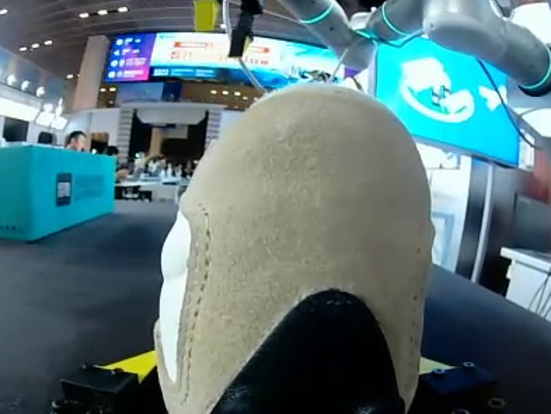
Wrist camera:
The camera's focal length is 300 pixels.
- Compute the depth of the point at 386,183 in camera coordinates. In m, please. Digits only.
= 0.06
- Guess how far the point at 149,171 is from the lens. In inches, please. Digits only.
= 151
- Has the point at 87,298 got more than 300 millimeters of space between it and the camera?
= Nope.
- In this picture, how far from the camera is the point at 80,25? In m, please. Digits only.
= 5.20
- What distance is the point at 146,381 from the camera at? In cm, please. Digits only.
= 7
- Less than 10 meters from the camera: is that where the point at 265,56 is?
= Yep.
